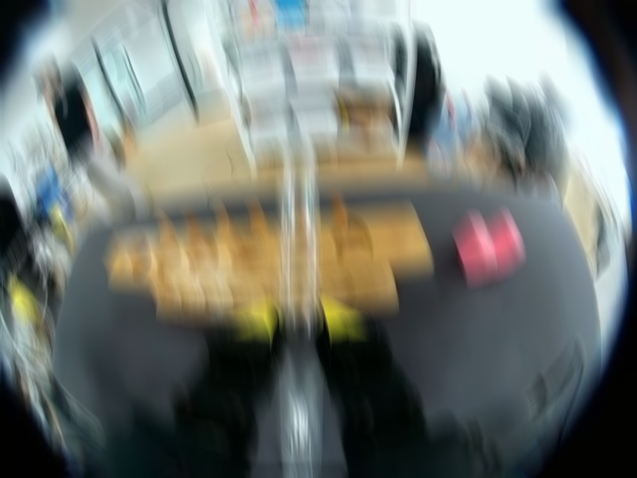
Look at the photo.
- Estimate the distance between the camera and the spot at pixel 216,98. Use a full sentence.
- The spot at pixel 216,98 sits 2606 millimetres from the camera.
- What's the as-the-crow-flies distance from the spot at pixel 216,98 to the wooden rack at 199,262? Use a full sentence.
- The wooden rack at 199,262 lies at a distance from the spot at pixel 216,98 of about 3511 millimetres.
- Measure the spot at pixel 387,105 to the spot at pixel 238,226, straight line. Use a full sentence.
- The Euclidean distance from the spot at pixel 387,105 to the spot at pixel 238,226 measures 1458 millimetres.
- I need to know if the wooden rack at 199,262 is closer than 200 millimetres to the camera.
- Yes
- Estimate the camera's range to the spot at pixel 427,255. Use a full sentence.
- The spot at pixel 427,255 lies at roughly 103 millimetres from the camera.
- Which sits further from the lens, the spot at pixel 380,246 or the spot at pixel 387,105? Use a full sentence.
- When the spot at pixel 387,105 and the spot at pixel 380,246 are compared by camera distance, the farther is the spot at pixel 387,105.
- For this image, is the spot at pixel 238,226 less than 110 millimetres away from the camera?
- No
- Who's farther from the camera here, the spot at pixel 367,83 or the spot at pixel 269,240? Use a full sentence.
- From the camera's viewpoint, the farther of the spot at pixel 367,83 and the spot at pixel 269,240 is the spot at pixel 367,83.
